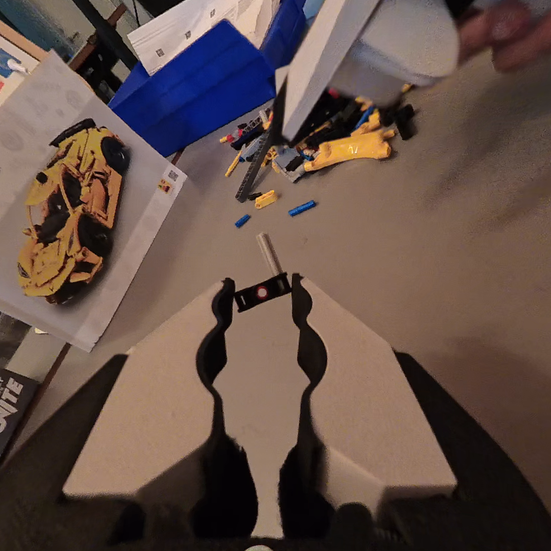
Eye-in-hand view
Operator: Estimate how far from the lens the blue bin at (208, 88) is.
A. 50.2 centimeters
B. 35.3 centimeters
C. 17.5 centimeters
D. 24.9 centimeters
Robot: A. 50.2 centimeters
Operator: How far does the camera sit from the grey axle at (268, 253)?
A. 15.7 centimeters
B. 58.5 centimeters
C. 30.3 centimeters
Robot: A. 15.7 centimeters
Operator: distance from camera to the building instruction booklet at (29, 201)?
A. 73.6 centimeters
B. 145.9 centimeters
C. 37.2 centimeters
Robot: C. 37.2 centimeters
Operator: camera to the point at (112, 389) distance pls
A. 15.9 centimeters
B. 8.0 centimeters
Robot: B. 8.0 centimeters
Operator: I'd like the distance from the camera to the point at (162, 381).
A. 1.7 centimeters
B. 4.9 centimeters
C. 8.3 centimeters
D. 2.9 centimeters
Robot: C. 8.3 centimeters
